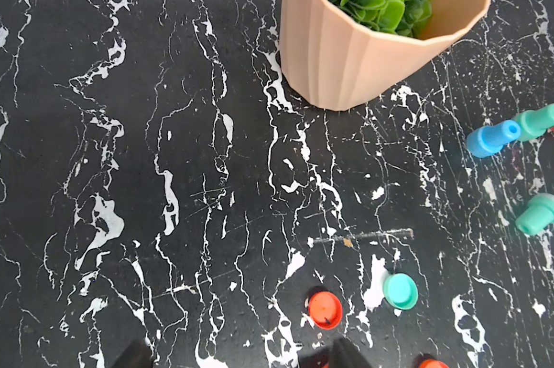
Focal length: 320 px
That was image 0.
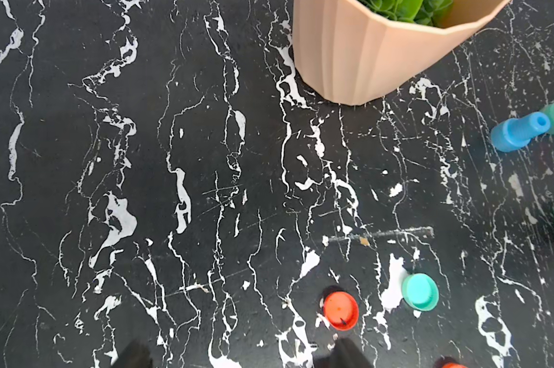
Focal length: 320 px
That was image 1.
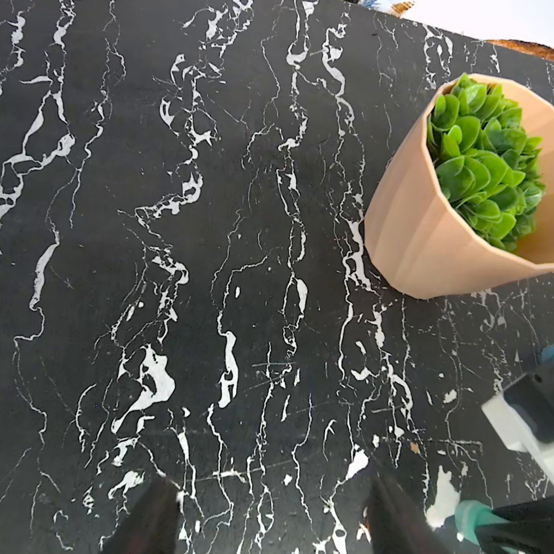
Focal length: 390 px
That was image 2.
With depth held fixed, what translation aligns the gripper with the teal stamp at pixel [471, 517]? right 0.14 metres / down 0.18 metres
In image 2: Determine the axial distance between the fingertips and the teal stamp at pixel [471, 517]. about 0.11 metres
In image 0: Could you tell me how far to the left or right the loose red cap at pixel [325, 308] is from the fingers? right 0.07 metres
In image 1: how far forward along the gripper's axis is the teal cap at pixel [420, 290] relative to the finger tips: about 0.13 metres
